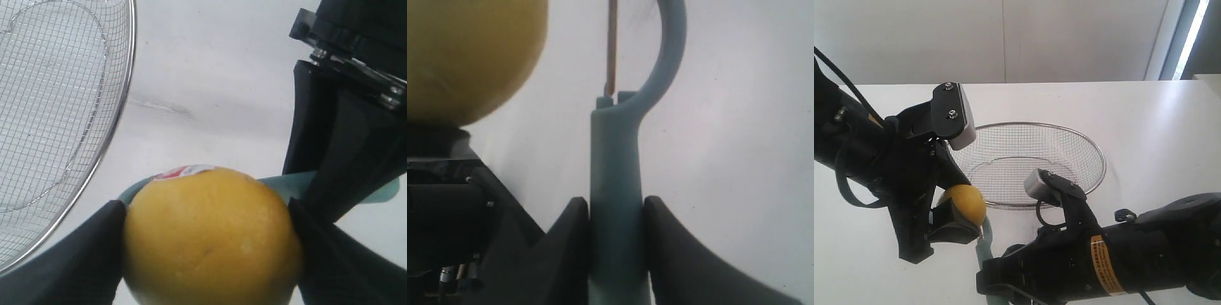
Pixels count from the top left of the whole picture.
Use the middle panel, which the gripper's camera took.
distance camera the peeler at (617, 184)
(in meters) 0.107 m
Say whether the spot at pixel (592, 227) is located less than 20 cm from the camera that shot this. yep
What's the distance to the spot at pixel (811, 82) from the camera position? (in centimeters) 17.6 cm
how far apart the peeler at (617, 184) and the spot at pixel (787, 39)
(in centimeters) 15.1 cm
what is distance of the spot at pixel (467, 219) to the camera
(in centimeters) 38.2 cm
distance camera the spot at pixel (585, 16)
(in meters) 0.330 m
